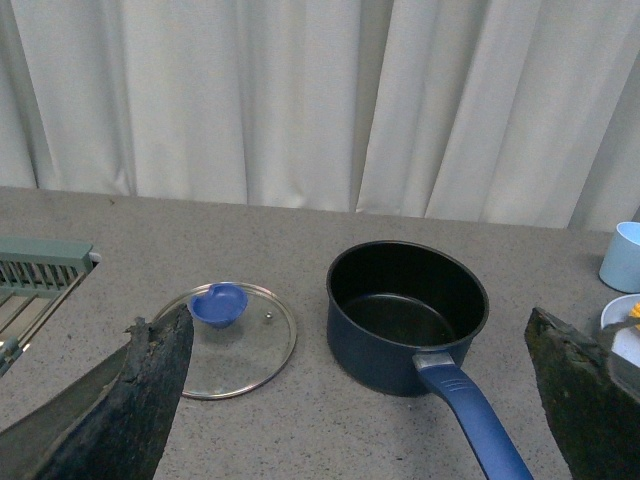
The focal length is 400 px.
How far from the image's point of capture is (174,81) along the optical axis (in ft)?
2.00

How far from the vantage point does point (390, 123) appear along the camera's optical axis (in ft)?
2.00

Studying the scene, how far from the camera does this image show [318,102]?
0.61m

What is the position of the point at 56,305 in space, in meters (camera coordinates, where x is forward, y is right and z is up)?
(0.530, -0.353, -0.079)

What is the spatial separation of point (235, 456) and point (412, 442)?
0.526 ft

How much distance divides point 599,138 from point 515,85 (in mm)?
181

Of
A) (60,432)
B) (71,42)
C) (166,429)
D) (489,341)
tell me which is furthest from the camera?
(71,42)

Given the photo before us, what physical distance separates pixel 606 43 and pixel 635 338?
40.5 cm

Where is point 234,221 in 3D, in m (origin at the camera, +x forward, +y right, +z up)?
(0.674, -0.143, 0.042)

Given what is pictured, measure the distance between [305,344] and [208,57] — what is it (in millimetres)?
438

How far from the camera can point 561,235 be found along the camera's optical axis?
0.70 metres

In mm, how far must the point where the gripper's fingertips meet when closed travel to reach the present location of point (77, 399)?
61

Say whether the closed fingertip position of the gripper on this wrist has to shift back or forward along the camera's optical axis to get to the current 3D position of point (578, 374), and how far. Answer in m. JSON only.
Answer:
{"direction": "back", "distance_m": 0.022}

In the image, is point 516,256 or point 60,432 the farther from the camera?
point 516,256

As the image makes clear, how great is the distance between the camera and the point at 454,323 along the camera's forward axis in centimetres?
46.9

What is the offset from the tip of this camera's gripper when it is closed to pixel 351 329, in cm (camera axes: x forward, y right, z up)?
(27.4, 2.1, -5.7)

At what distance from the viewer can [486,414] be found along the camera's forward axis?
283 mm

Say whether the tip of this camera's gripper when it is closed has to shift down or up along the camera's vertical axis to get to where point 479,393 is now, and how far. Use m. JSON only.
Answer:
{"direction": "down", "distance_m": 0.091}

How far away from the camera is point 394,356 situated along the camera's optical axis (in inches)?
14.24

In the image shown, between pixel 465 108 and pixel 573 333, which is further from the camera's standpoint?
pixel 465 108

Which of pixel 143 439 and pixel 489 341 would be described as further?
pixel 489 341

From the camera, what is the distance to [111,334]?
45.6 centimetres

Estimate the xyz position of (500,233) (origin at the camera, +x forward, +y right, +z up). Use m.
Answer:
(0.697, 0.317, 0.023)

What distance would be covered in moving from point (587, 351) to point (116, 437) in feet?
0.30

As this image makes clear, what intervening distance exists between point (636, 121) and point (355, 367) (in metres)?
0.61

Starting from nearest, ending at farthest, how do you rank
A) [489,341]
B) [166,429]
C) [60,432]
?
[60,432], [166,429], [489,341]

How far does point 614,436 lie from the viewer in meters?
0.07
